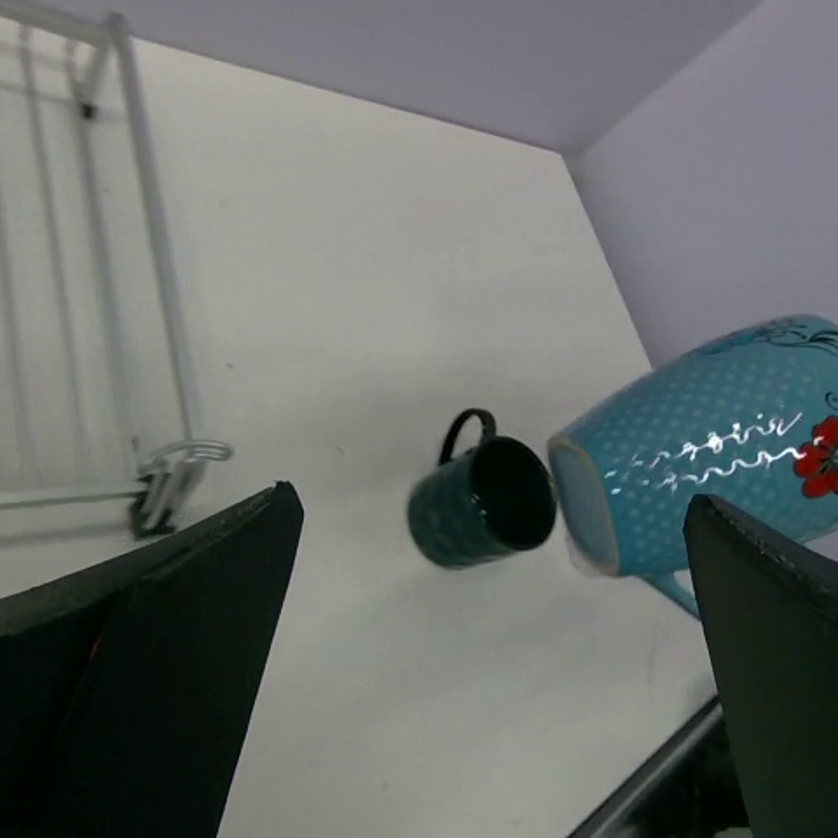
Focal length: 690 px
How far ahead of the fingertips, in the direction they point, is the blue mug @ (767, 419)?
Answer:
About 5.9 cm.
How far ahead of the fingertips, in the direction they point, is the dish rack @ (56, 393)?
Answer:
About 18.3 cm.
Give me the side offset to the blue mug @ (767, 419), measured from the fingertips.
Answer:
Approximately 8.5 cm right.
Is the dish rack @ (56, 393) leftward or rightward of the gripper?
Answer:
Hmm, left.
